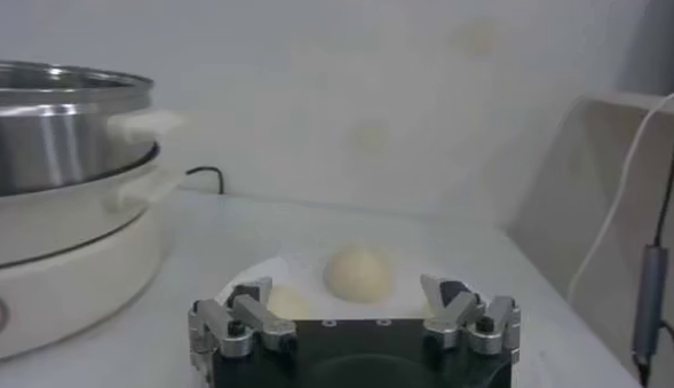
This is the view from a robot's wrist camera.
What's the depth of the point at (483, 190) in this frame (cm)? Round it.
64 cm
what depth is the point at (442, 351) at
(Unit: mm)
147 mm
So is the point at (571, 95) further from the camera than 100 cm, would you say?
No
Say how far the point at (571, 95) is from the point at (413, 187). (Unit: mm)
278 mm
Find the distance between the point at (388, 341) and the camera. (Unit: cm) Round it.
15 cm
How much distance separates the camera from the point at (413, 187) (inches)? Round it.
25 in
